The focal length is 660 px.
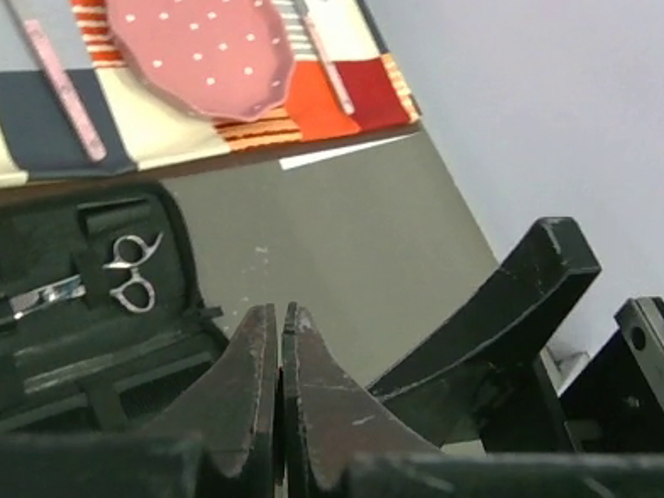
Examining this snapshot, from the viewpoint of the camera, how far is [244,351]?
0.11m

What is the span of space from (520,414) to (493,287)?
49mm

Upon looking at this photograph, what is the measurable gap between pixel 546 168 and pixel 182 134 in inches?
18.12

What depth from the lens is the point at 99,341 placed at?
43.1cm

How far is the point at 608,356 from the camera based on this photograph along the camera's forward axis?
19.7cm

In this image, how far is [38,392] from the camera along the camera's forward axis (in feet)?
1.30

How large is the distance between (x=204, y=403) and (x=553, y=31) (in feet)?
2.46

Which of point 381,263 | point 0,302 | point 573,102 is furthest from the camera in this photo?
point 573,102

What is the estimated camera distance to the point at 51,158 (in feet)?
1.49

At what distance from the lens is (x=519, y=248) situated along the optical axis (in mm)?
193

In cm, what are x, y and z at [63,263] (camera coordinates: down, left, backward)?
(1.0, 17.8, -42.6)

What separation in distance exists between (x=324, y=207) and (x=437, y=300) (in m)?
0.17

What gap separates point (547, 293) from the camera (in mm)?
181

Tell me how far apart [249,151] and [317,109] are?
111mm

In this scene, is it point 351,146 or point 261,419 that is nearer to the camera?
point 261,419

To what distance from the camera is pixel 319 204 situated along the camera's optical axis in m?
0.63

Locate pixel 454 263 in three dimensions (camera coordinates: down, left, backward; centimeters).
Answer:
(1.6, -13.5, -75.0)

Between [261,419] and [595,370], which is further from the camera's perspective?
[595,370]

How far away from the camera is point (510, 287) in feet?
0.63

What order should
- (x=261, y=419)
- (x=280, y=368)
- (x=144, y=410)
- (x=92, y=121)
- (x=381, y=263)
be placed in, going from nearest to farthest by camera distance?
(x=261, y=419) → (x=280, y=368) → (x=144, y=410) → (x=92, y=121) → (x=381, y=263)

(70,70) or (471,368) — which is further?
(70,70)

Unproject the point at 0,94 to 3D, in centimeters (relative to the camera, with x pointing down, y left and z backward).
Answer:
(-10.9, 23.3, -44.5)

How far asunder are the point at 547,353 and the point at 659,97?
0.32 meters
